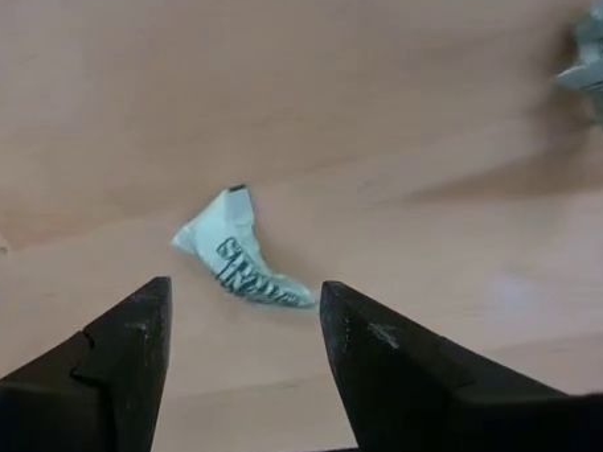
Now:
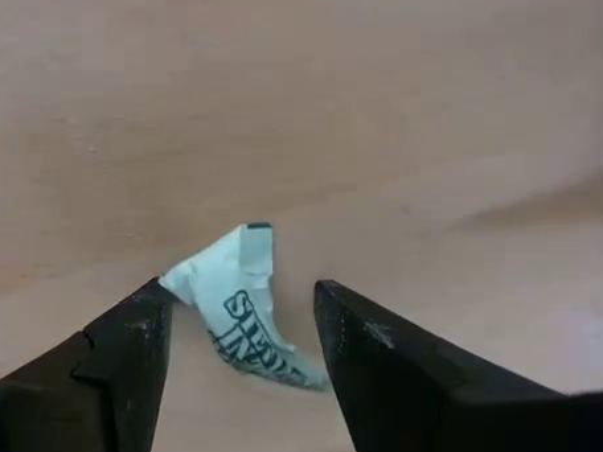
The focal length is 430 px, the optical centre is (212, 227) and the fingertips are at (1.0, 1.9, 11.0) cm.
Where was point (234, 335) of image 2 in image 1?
[229, 271]
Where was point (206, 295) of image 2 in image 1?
[205, 245]
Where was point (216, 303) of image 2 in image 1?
[212, 250]
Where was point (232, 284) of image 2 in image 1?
[223, 235]
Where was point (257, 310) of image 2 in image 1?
[247, 250]
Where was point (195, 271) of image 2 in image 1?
[193, 230]
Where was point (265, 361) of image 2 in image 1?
[258, 287]
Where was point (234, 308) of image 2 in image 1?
[225, 252]
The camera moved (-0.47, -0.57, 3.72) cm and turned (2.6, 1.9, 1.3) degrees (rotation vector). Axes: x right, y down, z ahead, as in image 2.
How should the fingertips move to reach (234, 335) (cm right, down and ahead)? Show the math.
Match in image 1: (229, 271)
Lens distortion: small
With the camera's turn undone = (229, 271) rotated by (-2.6, -1.9, -1.3) degrees = (216, 291)
Parallax in y = 291 - 335 = -44 px
Pixels from centre = 291 - 227 = 64 px
Depth = (focal length * move down - pixels from centre * move ahead) / parallax = (430 * (-0.57) - 64 * 3.72) / (-44) = (-245.1 - 238.08) / (-44) = -483.18 / (-44) = 11.0 cm
Right of the camera = (x - centre x) * depth / focal length = (234 - 212) * 11.0 / 430 = 0.6 cm
Down from the camera = (y - centre y) * depth / focal length = (335 - 227) * 11.0 / 430 = 2.8 cm
From the fingertips = (right, down, depth) - fingertips = (0.6, 2.8, 11.0) - (1.0, 1.9, 11.0) = (-0.4, 0.9, 0.0) cm
Would the fingertips close on that exact spot? yes
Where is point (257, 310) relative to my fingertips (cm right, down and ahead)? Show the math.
Match in image 1: (247, 250)
Lens distortion: small
With the camera's turn undone = (247, 250) rotated by (-2.6, -1.9, -1.3) degrees = (234, 269)
Parallax in y = 269 - 310 = -41 px
Pixels from centre = 269 - 227 = 42 px
Depth = (focal length * move down - pixels from centre * move ahead) / parallax = (430 * (-0.57) - 42 * 3.72) / (-41) = (-245.1 - 156.24) / (-41) = -401.34 / (-41) = 9.8 cm
Right of the camera = (x - centre x) * depth / focal length = (257 - 212) * 9.8 / 430 = 1.0 cm
Down from the camera = (y - centre y) * depth / focal length = (310 - 227) * 9.8 / 430 = 1.9 cm
From the fingertips = (right, down, depth) - fingertips = (1.0, 1.9, 9.8) - (1.0, 1.9, 11.0) = (0.0, 0.0, -1.2) cm
Would the fingertips close on that exact spot? yes
